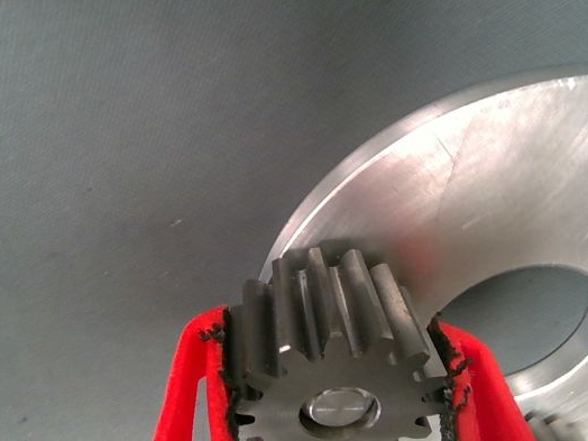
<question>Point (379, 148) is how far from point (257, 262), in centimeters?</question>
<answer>approximately 4.1 cm</answer>
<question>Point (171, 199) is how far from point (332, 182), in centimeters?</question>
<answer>approximately 3.7 cm</answer>
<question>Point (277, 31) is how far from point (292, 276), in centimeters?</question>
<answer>approximately 4.9 cm</answer>
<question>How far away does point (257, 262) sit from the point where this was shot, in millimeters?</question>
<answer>approximately 110 mm</answer>
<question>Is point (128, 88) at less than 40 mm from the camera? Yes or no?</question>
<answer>no</answer>
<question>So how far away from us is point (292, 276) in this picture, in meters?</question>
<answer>approximately 0.093 m</answer>
